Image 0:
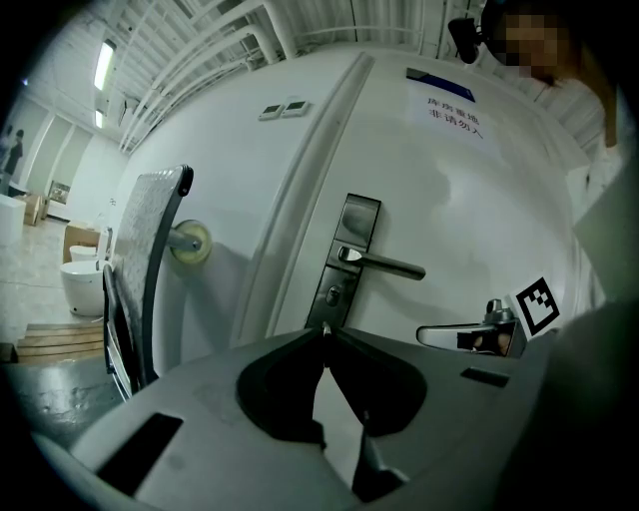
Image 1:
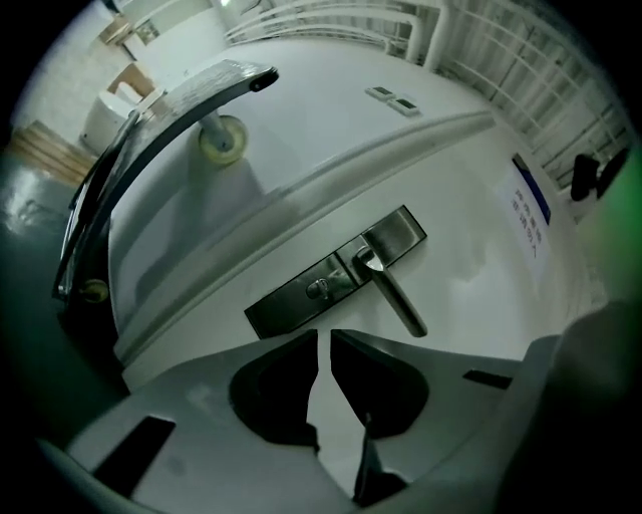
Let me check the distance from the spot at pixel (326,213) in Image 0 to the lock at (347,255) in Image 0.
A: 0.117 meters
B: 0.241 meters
A
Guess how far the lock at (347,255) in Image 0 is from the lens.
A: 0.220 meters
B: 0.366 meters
A
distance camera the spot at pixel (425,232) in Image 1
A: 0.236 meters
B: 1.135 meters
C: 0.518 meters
A
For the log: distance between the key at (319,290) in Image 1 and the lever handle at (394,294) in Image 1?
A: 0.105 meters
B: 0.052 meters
A
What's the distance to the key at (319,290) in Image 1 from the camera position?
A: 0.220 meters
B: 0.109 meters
A
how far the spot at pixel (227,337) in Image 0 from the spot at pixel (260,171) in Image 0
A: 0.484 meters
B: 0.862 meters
A
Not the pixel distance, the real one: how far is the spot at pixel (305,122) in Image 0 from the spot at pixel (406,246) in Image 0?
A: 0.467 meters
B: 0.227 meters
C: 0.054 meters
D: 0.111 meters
A
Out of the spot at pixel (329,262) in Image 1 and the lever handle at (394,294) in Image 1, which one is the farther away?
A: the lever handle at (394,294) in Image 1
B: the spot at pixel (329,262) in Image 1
B
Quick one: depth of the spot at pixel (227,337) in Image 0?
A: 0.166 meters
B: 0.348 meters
B
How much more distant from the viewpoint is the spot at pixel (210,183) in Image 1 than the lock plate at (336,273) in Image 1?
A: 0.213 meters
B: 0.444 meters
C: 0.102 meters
C
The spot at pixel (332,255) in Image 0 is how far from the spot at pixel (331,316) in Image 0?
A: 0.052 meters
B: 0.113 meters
B
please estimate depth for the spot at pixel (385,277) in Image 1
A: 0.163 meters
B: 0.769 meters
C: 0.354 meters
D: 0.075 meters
A
